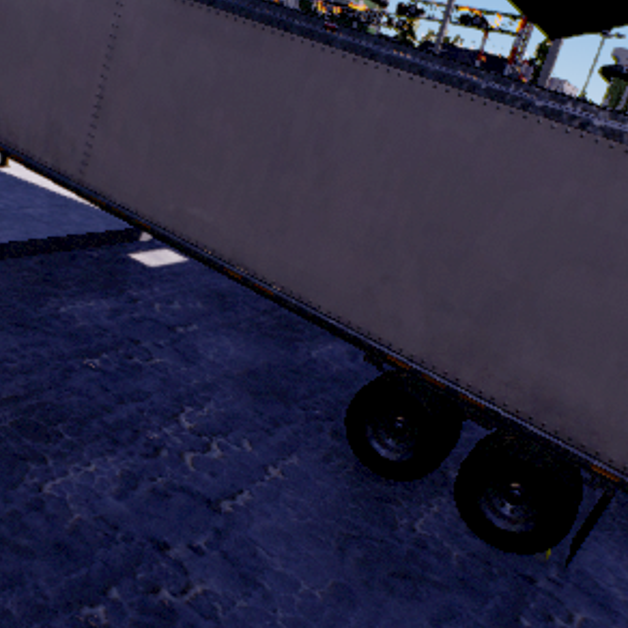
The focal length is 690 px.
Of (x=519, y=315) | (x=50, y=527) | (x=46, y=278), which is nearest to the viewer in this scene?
(x=50, y=527)

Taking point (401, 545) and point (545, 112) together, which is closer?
point (545, 112)

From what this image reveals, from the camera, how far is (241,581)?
5336 mm

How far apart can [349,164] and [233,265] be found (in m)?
1.75

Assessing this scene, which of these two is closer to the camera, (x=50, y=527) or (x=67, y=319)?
(x=50, y=527)

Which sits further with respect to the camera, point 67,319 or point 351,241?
point 67,319

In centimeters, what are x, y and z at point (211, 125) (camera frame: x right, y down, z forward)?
(-116, -209, 753)

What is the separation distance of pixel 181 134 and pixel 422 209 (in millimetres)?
2916

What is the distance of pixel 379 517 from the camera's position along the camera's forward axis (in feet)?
22.3

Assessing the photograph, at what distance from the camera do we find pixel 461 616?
5.92 meters

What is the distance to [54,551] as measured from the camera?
4896mm

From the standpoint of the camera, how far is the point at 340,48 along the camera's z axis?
6.74 meters

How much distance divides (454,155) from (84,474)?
437 cm

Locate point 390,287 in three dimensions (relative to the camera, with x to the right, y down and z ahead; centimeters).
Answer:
(71, -27, 697)

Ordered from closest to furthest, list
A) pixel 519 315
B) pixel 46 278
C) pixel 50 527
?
pixel 50 527 → pixel 519 315 → pixel 46 278

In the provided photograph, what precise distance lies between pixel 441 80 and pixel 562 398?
3.04 metres

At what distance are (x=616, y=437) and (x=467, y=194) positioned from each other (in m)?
2.47

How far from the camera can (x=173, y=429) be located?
6.92 metres

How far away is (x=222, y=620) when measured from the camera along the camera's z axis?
4917mm

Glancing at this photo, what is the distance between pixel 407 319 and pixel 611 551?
339cm

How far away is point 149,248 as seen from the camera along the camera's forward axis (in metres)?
11.7

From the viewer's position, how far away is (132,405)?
23.1 ft

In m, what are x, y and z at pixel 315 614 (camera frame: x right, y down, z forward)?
(-0.02, 2.30, 5.32)
